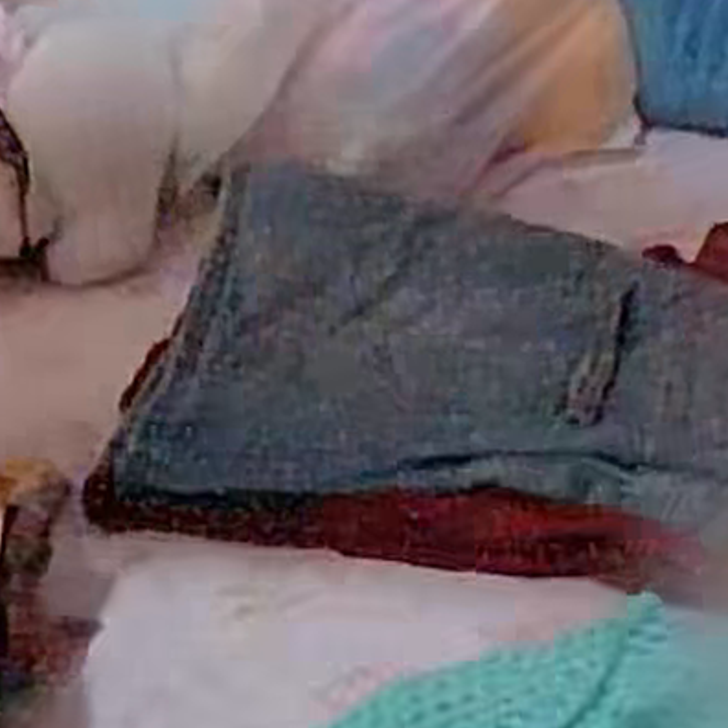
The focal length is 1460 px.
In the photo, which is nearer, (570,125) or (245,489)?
(245,489)

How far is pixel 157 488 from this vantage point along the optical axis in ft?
2.40

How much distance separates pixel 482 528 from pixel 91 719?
0.20 m

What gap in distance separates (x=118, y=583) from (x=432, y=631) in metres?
0.16

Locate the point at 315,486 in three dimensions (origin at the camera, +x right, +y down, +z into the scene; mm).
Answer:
(-24, 61, 729)

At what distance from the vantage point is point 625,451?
69.1cm

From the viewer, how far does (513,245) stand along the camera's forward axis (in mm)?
817

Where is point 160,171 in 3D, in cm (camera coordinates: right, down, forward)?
(-12.7, -12.0, 95.6)

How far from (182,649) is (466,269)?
262mm

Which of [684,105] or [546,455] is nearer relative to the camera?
[546,455]

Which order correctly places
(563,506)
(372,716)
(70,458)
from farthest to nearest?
1. (70,458)
2. (563,506)
3. (372,716)

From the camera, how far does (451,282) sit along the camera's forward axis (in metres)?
0.80

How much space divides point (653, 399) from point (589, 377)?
38 millimetres

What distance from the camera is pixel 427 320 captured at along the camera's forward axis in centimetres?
78.5

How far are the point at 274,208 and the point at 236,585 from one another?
226 millimetres

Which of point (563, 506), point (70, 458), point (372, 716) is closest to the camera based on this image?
point (372, 716)

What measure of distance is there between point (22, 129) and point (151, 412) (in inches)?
9.89

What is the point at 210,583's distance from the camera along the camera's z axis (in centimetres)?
71.6

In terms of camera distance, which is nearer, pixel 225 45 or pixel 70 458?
pixel 70 458

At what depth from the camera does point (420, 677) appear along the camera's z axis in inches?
25.24

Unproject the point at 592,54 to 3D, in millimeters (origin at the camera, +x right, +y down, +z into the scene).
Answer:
(150, -201, 962)

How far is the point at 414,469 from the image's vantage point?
2.362 ft

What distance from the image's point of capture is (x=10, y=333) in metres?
0.89
